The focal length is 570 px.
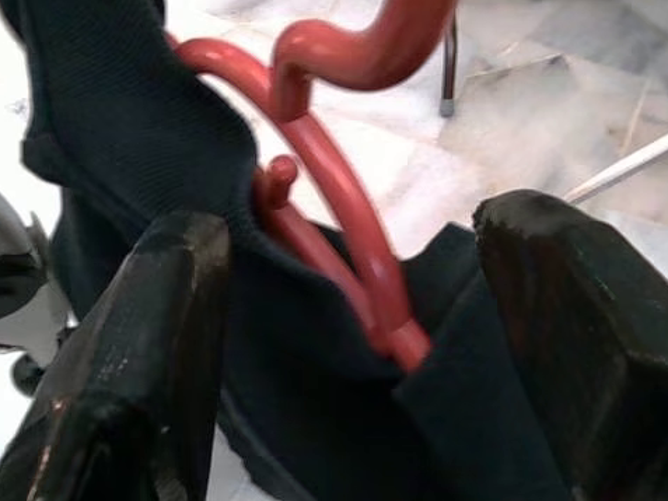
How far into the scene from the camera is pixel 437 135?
0.987 m

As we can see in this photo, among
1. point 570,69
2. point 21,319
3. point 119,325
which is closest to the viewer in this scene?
point 119,325

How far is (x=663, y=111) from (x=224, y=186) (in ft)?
3.763

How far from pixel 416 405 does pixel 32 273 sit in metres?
0.405

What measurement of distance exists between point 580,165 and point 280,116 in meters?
0.984

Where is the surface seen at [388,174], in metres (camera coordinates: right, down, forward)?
(0.092, -0.129, 0.949)

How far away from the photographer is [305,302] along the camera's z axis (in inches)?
4.64

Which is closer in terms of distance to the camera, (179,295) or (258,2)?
(179,295)

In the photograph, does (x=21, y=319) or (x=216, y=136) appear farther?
(x=21, y=319)

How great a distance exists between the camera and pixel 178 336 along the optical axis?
2.44 inches

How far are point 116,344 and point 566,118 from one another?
1.088 meters

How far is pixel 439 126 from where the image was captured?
993 millimetres

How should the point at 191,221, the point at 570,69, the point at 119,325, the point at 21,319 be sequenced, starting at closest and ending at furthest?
the point at 119,325, the point at 191,221, the point at 21,319, the point at 570,69

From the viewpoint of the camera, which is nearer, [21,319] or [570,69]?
[21,319]

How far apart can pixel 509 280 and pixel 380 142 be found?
0.909 m

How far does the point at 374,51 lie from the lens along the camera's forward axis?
0.293ft

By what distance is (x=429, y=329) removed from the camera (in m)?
0.111

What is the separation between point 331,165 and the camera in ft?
0.372

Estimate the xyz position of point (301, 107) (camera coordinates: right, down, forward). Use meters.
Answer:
(-0.006, -0.028, 0.111)

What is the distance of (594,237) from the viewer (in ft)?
0.240

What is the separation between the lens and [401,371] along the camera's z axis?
0.114 metres

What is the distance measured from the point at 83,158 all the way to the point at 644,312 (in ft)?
0.385

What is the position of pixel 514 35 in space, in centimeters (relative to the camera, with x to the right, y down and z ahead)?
(34.9, -41.5, 109.2)
